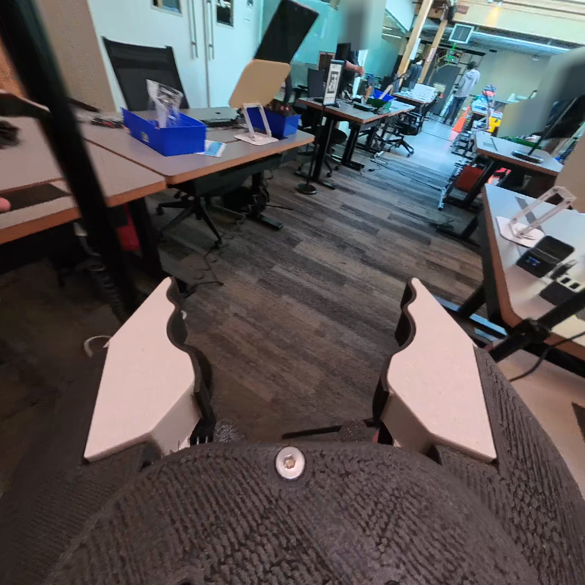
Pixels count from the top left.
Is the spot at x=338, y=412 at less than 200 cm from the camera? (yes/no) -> Yes
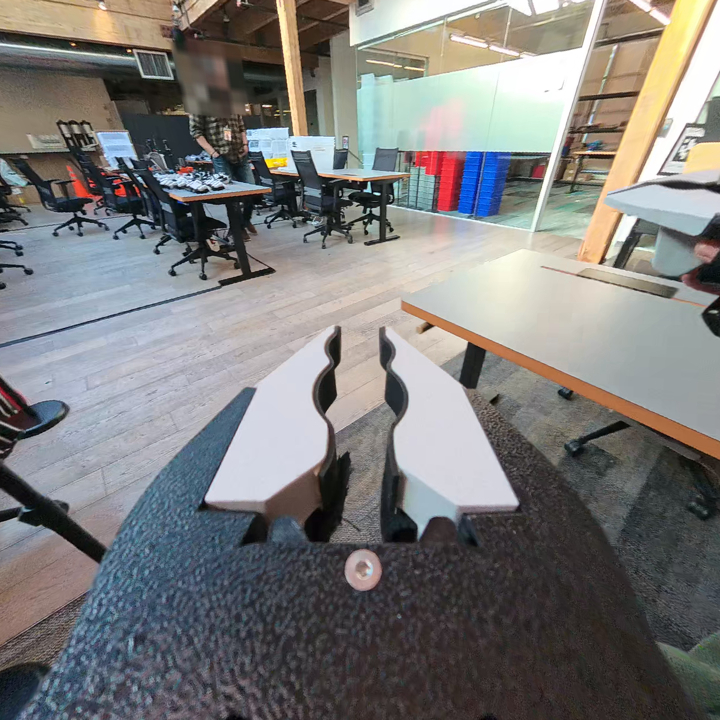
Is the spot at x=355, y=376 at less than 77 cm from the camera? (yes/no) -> No
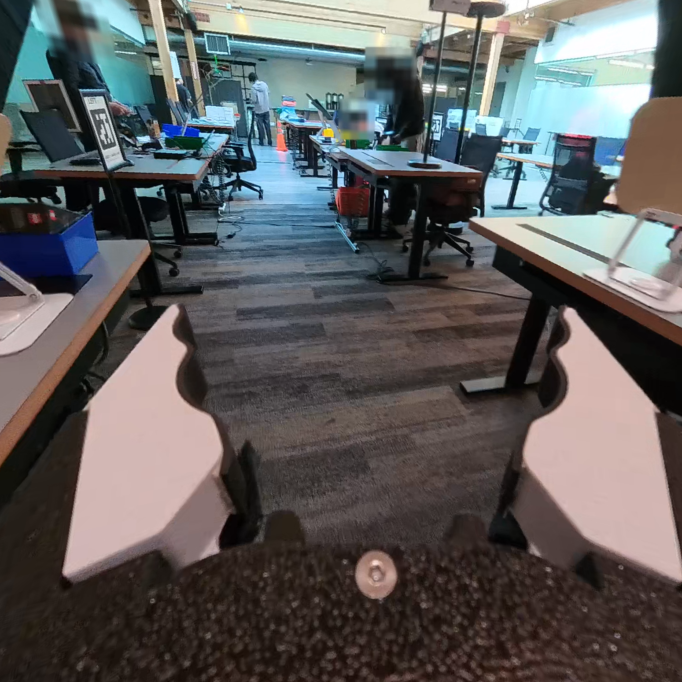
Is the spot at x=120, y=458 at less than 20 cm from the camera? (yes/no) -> Yes
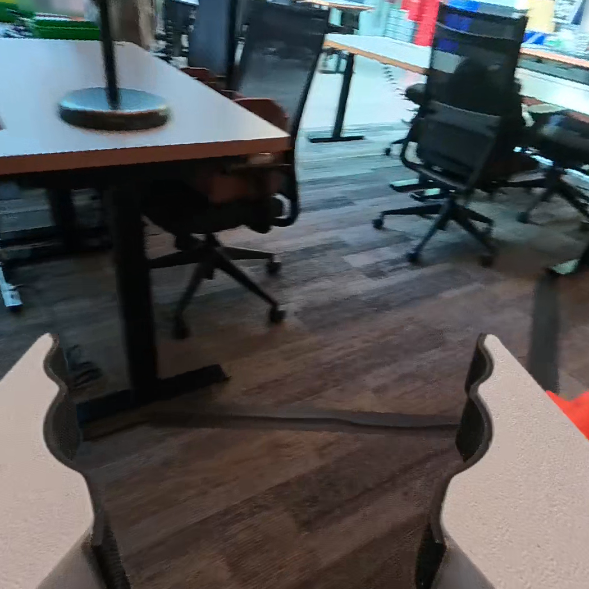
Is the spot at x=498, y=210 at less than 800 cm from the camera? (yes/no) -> Yes
